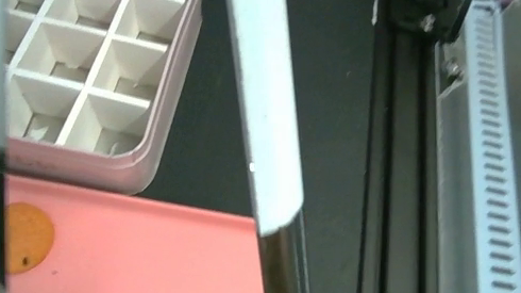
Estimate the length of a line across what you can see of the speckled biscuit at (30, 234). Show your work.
True size ~ 3.9 cm
Opposite edges: (30, 205), (30, 269)
Size in pixels = 269 - 205 = 64 px
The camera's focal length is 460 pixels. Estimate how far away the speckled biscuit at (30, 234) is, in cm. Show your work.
Depth = focal length * true size / size in pixels = 460 * 3.9 / 64 = 28.0 cm
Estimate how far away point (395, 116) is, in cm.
38.7
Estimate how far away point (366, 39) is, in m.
0.420
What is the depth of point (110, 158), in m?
0.263
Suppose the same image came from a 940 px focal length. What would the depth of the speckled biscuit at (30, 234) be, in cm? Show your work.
Depth = focal length * true size / size in pixels = 940 * 3.9 / 64 = 57.3 cm
